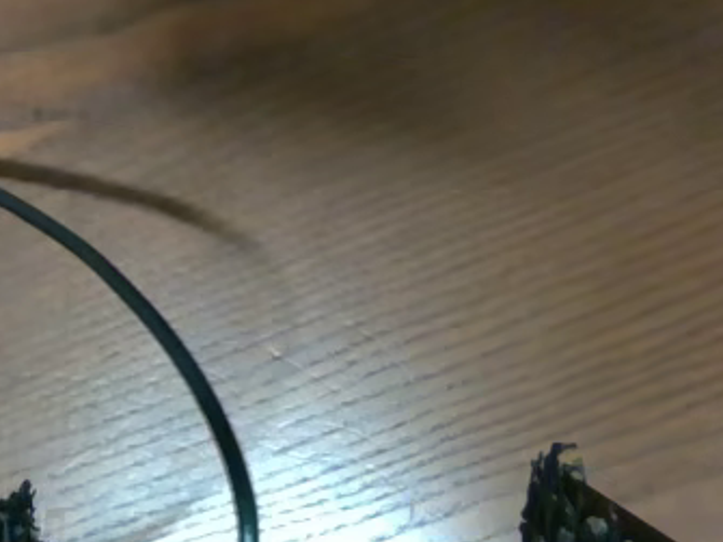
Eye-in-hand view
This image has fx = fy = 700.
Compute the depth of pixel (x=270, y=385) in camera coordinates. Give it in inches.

8.0

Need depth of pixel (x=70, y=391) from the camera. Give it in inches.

7.7

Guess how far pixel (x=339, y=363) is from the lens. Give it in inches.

8.1

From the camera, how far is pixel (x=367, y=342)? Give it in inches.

8.2

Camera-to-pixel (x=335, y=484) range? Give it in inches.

8.2

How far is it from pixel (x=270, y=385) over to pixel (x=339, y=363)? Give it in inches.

0.8

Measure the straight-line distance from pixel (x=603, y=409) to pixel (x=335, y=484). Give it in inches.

3.3

